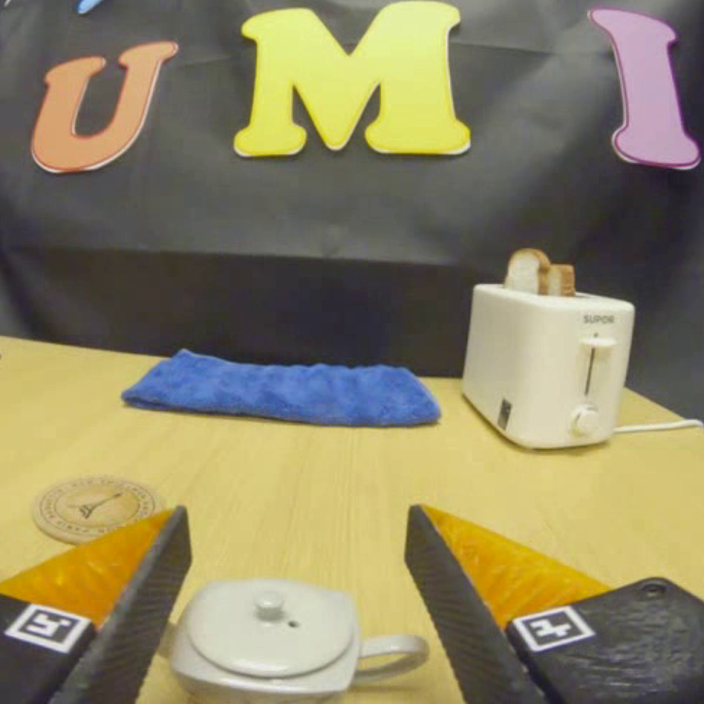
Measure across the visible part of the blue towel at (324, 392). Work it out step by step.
Actual size ≈ 34.5 cm
Edges: (141, 379), (435, 401)
Apparent size = sqrt((435 - 141)^2 + (401 - 379)^2) = 295 px
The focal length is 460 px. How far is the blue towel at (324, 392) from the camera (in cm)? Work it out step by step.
Distance from the camera = focal length * actual size / apparent size = 460 * 34.5 / 295 = 53.8 cm
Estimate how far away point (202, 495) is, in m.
0.301
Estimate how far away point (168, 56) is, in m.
0.687
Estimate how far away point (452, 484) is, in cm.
33.1
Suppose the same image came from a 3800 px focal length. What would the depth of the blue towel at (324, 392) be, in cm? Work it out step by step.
Distance from the camera = focal length * actual size / apparent size = 3800 * 34.5 / 295 = 444.4 cm
